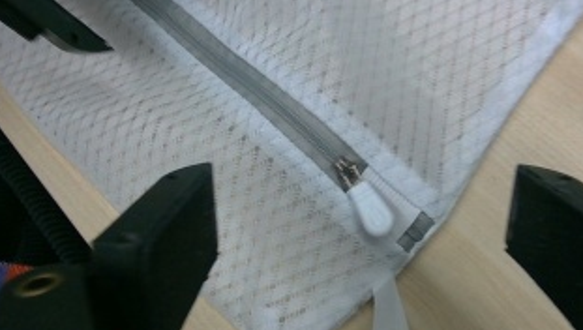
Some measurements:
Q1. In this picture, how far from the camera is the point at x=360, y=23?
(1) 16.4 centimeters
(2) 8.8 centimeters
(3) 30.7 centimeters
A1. 1

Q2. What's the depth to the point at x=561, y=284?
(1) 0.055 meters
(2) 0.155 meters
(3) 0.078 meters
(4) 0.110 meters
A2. 3

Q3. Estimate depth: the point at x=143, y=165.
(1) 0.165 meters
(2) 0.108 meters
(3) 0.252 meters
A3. 1

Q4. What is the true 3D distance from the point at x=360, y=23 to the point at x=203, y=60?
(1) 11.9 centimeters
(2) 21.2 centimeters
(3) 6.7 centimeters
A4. 3

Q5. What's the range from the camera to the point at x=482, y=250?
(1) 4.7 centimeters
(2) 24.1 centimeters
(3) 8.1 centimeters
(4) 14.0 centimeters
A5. 4

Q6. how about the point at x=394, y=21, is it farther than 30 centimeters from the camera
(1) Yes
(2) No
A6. 2

